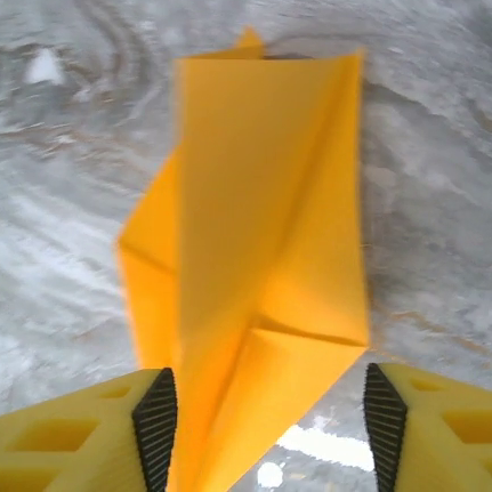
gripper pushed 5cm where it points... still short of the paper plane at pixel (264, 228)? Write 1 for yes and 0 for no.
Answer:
1
